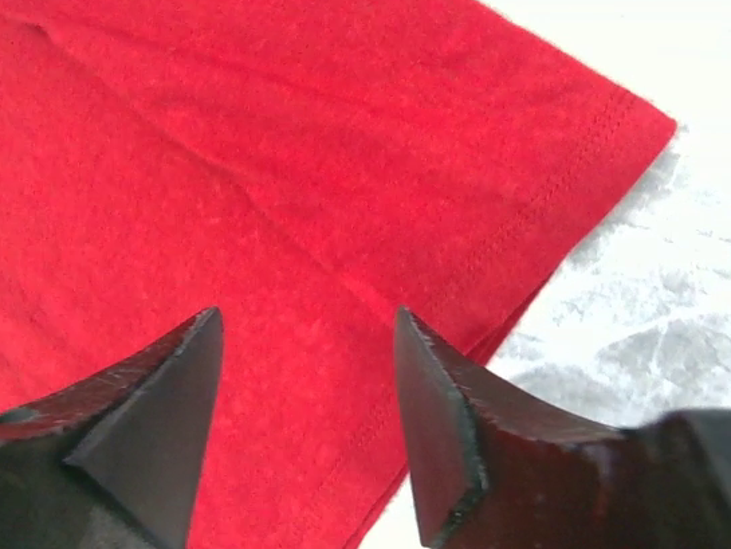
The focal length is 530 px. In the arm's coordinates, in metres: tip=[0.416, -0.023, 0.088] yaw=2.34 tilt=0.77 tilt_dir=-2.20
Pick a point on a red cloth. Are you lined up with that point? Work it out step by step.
Red cloth: pixel (294, 134)
Going straight down, the gripper lands at: (340, 281)
Gap right in the picture ≈ -0.018 m
Gap up in the picture ≈ 0.059 m
Picture right, in the arm's axes = (cos(yaw), sin(yaw)) = (cos(2.34), sin(2.34)) = (-0.696, 0.718)
Picture up, in the arm's axes = (-sin(yaw), cos(yaw)) = (-0.718, -0.696)
Move = gap right × picture right + gap up × picture up = -0.018 × (-0.696, 0.718) + 0.059 × (-0.718, -0.696) = (-0.030, -0.054) m
Target = tip + move = (0.416, -0.023) + (-0.030, -0.054) = (0.386, -0.077) m
Distance to move = √((-0.030)² + (-0.054)²) = 0.062 m
Lined up (within 0.02 m)? 0.062 ≥ 0.02, so no
